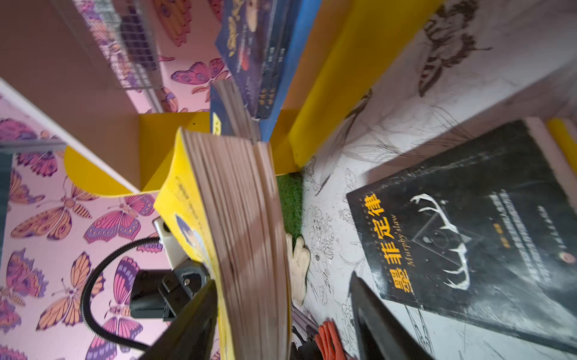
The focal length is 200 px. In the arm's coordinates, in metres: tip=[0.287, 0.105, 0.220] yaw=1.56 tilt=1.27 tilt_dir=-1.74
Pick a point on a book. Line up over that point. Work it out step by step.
Book: at (465, 224)
Going straight down, the gripper lands at: (514, 223)
Offset right in the picture ≈ -0.027 m
Offset up in the picture ≈ -0.016 m
Picture right, in the arm's axes = (cos(yaw), sin(yaw)) = (cos(1.56), sin(1.56)) = (0.011, 1.000)
Picture up, in the arm's axes = (-sin(yaw), cos(yaw)) = (-1.000, 0.011)
Move = offset right × picture right + offset up × picture up = -0.027 × (0.011, 1.000) + (-0.016) × (-1.000, 0.011) = (0.016, -0.027) m
Target = tip + move = (0.287, 0.105) + (0.016, -0.027) = (0.303, 0.078) m
Length of the move = √(0.016² + (-0.027)²) = 0.031 m
Lined up already (within 0.02 m)? 0.031 ≥ 0.02, so no
